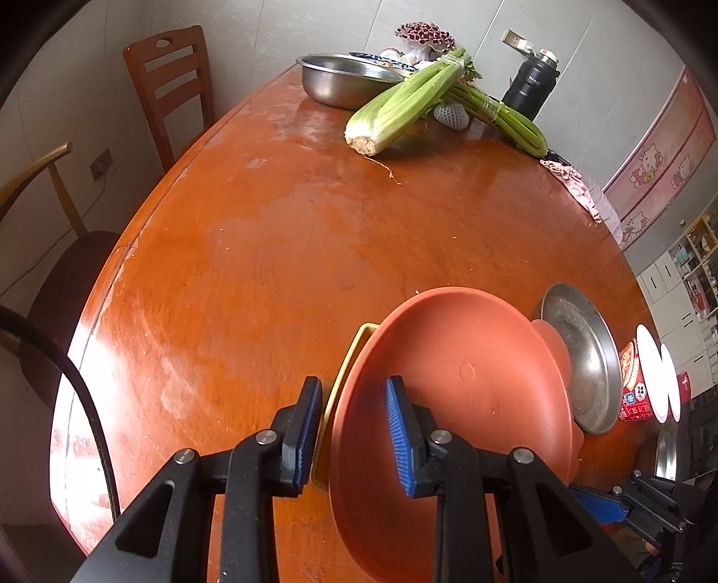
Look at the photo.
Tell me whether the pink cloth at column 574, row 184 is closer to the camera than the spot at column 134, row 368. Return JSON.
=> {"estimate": false}
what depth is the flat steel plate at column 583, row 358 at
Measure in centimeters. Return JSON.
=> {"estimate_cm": 18.9}
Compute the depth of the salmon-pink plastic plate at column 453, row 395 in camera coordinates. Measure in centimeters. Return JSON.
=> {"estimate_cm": 13.3}
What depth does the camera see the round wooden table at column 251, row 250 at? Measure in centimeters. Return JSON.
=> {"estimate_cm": 16.2}
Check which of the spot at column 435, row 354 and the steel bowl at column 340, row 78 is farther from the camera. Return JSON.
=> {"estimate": "steel bowl at column 340, row 78"}
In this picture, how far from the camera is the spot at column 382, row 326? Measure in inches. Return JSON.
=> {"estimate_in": 4.6}
